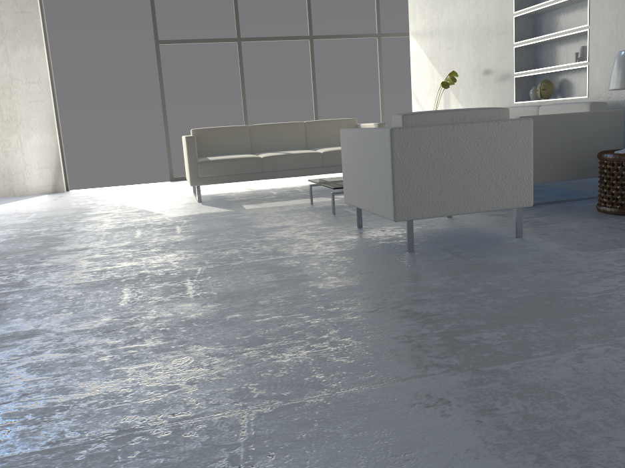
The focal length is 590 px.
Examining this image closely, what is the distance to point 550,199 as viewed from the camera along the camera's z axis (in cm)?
414

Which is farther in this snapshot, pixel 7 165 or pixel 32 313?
pixel 7 165

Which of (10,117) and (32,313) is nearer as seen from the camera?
(32,313)

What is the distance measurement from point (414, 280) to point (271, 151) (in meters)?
3.73

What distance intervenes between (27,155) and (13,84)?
82cm

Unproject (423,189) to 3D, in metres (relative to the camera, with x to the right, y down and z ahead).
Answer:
(0.52, -0.21, 2.79)

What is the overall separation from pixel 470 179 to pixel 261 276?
111 cm

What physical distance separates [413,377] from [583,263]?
4.25 ft

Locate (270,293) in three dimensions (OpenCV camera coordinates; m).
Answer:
(-0.16, 0.23, 2.31)

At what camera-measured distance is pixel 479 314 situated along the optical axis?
1.91 metres

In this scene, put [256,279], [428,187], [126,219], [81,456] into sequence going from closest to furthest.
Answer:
[81,456]
[256,279]
[428,187]
[126,219]

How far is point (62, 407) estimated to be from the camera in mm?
1460

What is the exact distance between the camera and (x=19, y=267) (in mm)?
3111

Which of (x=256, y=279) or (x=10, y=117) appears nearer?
(x=256, y=279)

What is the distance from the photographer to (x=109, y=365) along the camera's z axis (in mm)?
1703

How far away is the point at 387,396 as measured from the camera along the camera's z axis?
139 cm

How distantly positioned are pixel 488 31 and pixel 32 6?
510 cm

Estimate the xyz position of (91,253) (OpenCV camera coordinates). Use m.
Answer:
(-1.24, 0.11, 3.35)

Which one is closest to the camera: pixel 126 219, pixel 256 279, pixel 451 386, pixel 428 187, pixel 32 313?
pixel 451 386

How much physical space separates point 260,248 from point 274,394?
177 centimetres

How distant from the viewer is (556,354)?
1557mm

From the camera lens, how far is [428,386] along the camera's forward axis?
4.70 ft

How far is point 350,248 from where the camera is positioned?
118 inches
